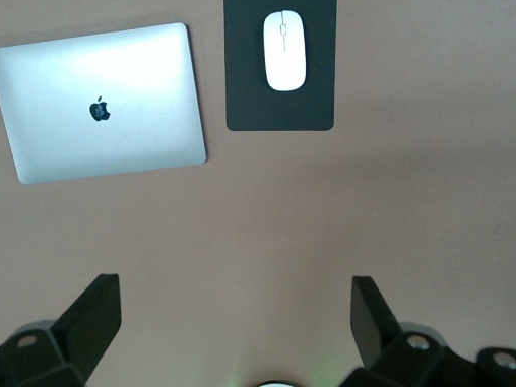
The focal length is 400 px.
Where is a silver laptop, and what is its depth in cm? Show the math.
Pixel: (95, 105)
Edge pixels: (4, 119), (196, 92)
Size in the image = sqrt((196 - 4)^2 + (119 - 92)^2) = 194 px
Actual size: about 30.5 cm
Distance from the camera = focal length * actual size / size in the image = 400 * 30.5 / 194 = 62.9 cm
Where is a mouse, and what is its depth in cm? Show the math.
Pixel: (284, 56)
Edge pixels: (281, 10), (287, 90)
Size in the image = sqrt((287 - 281)^2 + (90 - 10)^2) = 80 px
Actual size: about 11.4 cm
Distance from the camera = focal length * actual size / size in the image = 400 * 11.4 / 80 = 57.0 cm
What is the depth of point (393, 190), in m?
0.623
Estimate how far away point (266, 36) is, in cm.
56.0
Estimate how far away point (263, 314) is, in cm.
66.8
